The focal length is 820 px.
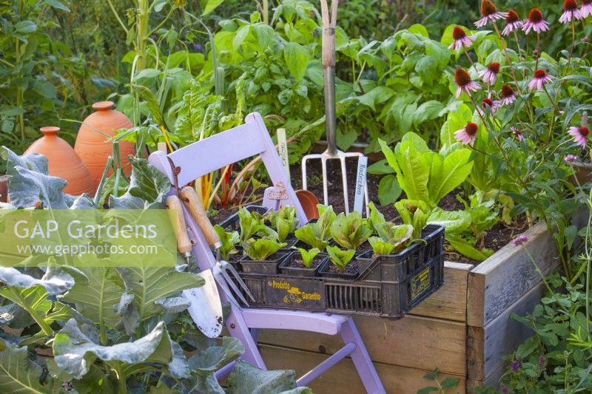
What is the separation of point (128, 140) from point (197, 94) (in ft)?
1.43

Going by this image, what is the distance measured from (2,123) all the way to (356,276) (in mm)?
1888

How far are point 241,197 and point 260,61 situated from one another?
0.59 m

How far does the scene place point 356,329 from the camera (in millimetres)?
2387

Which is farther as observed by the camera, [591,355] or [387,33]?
[387,33]

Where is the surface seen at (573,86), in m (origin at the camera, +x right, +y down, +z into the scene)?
(1.02, -0.41, 3.00)

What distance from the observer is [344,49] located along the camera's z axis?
333 cm

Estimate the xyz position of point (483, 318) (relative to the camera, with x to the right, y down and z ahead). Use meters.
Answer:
(0.53, 0.35, 2.31)

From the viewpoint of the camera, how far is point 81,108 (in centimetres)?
371

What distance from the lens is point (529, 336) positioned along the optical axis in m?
2.65

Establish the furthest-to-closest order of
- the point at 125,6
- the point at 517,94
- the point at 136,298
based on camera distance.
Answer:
the point at 125,6 → the point at 517,94 → the point at 136,298

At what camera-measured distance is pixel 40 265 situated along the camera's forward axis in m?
1.75

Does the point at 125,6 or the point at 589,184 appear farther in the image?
the point at 125,6

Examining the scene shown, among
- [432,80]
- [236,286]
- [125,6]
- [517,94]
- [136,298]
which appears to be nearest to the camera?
[136,298]

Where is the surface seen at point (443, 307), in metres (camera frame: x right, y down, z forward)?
(0.42, 0.32, 2.34)

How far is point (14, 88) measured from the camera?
3.46m

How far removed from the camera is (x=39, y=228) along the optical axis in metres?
1.84

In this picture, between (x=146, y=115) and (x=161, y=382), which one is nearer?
(x=161, y=382)

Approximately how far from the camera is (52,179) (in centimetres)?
190

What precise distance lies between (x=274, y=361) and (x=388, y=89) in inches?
49.0

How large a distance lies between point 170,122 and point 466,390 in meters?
1.48

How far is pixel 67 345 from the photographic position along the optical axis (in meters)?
1.56

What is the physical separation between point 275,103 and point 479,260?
1143 mm
